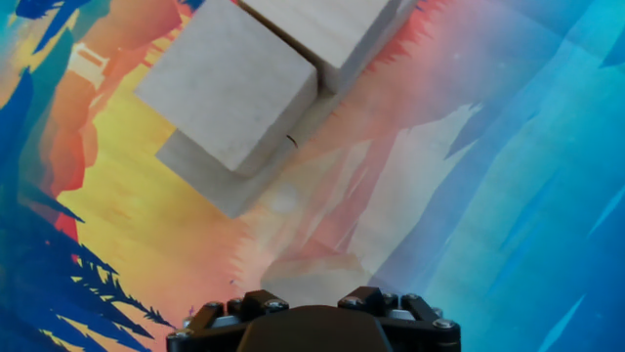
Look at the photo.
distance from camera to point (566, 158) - 0.32 metres.
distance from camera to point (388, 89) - 0.32 metres.
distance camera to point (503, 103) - 0.32 metres.
